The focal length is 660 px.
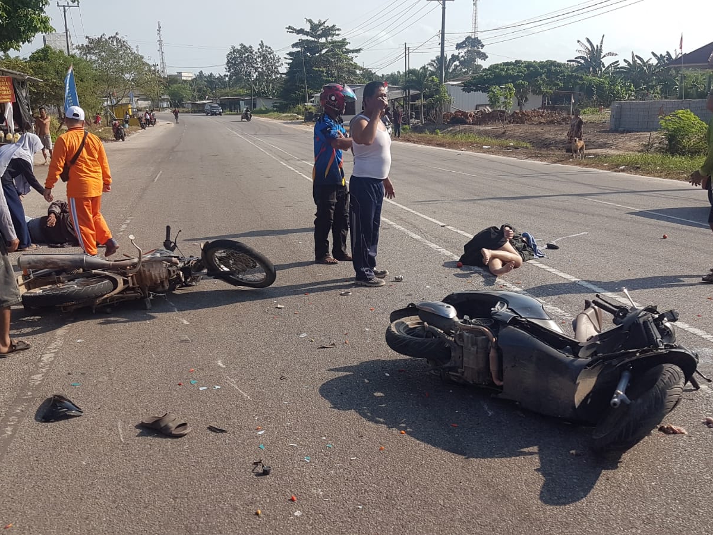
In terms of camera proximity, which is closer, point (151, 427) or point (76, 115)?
point (151, 427)

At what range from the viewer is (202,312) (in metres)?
5.94

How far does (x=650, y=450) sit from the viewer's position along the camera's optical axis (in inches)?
138

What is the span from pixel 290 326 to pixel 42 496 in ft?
8.77

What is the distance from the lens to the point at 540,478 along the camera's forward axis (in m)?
3.26

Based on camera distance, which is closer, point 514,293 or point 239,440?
point 239,440

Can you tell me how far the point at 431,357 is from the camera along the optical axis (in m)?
4.16

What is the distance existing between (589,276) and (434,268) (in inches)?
65.2

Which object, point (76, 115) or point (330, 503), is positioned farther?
point (76, 115)

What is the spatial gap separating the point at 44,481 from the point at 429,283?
436cm

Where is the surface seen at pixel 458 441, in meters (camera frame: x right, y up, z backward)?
(0.56, -0.95, -3.61)

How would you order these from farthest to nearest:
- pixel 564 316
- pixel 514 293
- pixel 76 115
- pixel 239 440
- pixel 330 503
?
pixel 76 115
pixel 564 316
pixel 514 293
pixel 239 440
pixel 330 503

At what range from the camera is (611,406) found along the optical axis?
3.37 metres

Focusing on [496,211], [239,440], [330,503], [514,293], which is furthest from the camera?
[496,211]

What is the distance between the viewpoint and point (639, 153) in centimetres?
2399

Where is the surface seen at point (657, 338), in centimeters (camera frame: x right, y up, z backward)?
(162, -38, -359)

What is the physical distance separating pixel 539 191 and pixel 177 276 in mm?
10454

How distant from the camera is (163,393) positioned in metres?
4.23

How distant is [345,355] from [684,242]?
6081 millimetres

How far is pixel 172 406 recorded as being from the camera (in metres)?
4.05

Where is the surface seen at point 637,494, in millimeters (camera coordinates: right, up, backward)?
(1318, -1065, -3125)

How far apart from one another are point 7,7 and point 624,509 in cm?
1853

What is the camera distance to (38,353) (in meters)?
4.95
